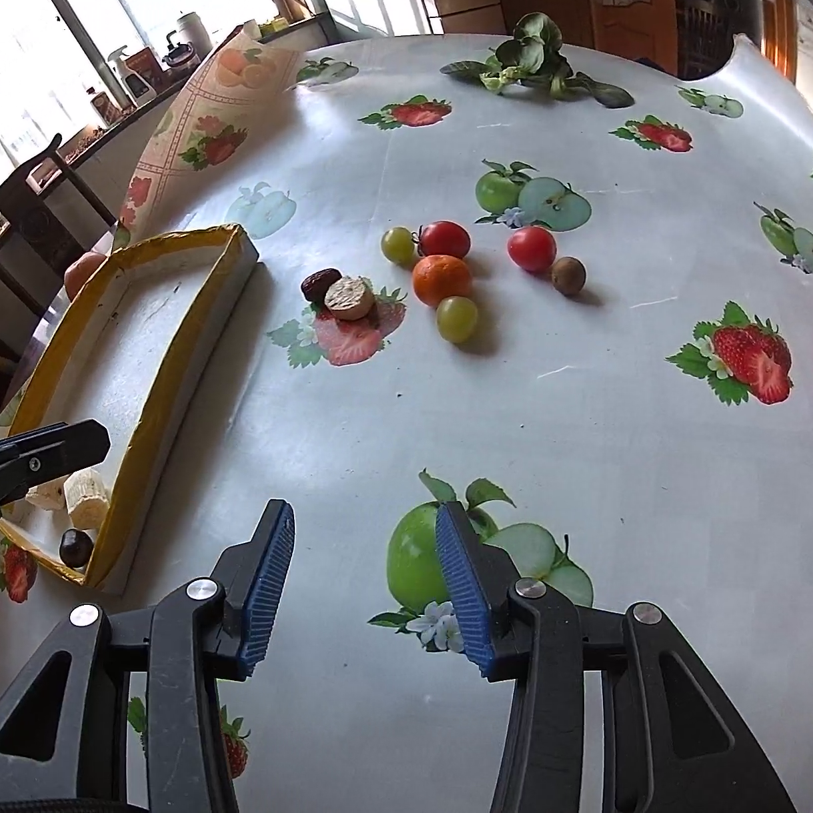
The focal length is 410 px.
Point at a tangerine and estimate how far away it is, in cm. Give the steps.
Pixel: (441, 278)
Edge pixels: (412, 287), (469, 269)
Span in the image = sqrt((469 - 412)^2 + (287 - 269)^2) = 60 px
True span ≈ 3.5 cm
Distance from the camera = focal length * true span / span in the image = 410 * 3.5 / 60 = 23.9 cm
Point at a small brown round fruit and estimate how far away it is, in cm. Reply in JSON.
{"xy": [567, 272], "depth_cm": 20.9}
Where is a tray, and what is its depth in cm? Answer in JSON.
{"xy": [126, 357], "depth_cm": 32.7}
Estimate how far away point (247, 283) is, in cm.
32.1
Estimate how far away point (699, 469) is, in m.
0.142
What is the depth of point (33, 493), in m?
0.233
